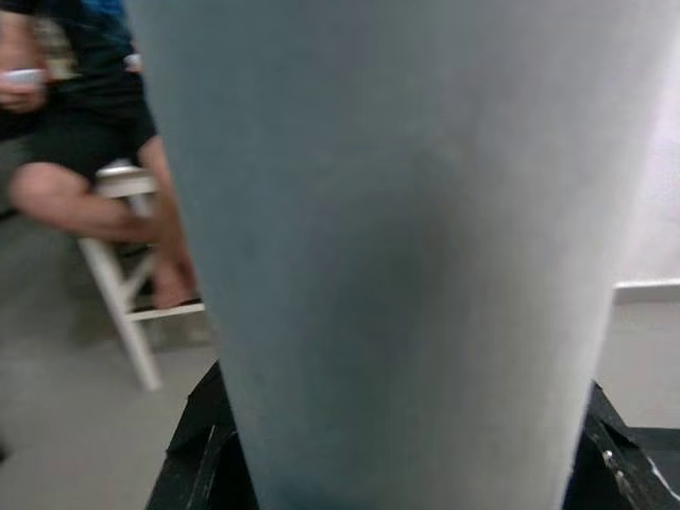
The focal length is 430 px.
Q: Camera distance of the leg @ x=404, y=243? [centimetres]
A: Around 5.2 centimetres
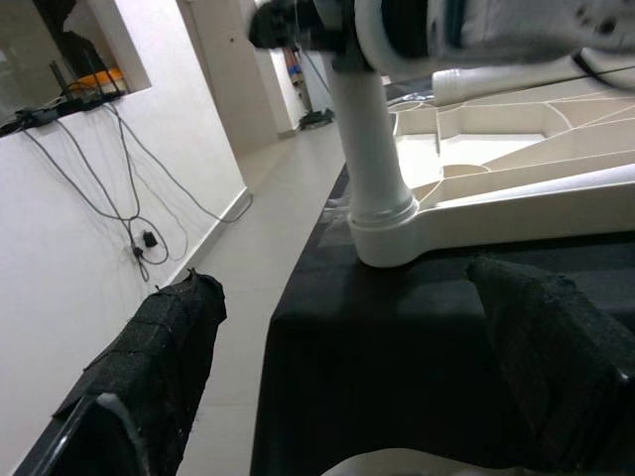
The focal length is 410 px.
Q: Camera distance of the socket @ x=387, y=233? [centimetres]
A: Around 25.0 centimetres
